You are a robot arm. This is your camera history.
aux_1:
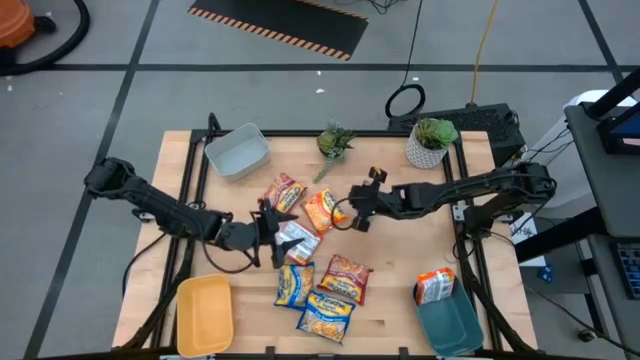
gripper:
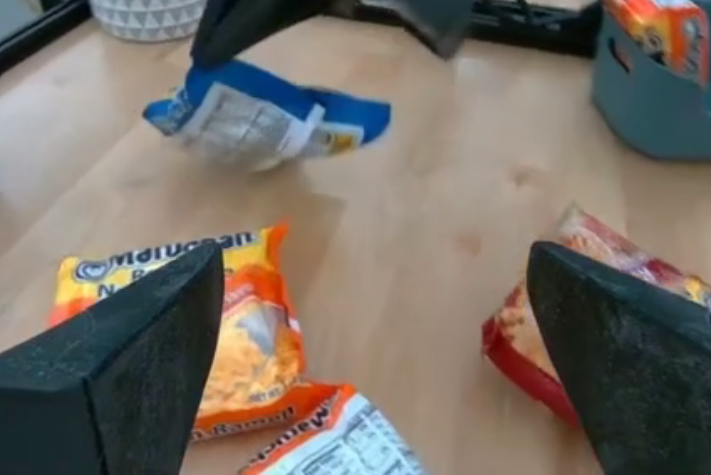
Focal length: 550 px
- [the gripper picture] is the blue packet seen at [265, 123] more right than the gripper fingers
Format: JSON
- {"value": false}
